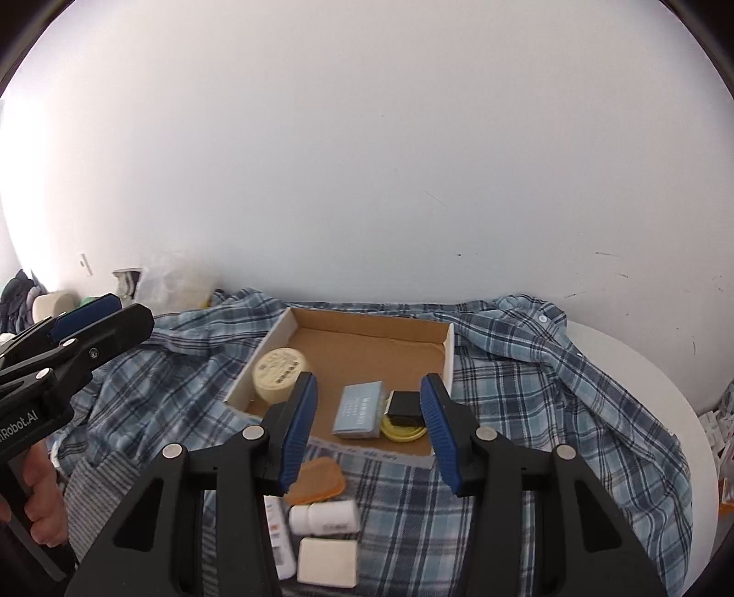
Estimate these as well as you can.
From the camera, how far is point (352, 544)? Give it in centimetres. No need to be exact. approx. 17 centimetres
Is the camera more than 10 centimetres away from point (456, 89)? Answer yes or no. yes
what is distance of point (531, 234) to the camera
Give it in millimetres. approx. 351 millimetres
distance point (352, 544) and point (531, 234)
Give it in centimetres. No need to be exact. approx. 43 centimetres
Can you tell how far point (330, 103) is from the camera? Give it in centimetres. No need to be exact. approx. 30 centimetres
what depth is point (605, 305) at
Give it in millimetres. approx. 379 millimetres
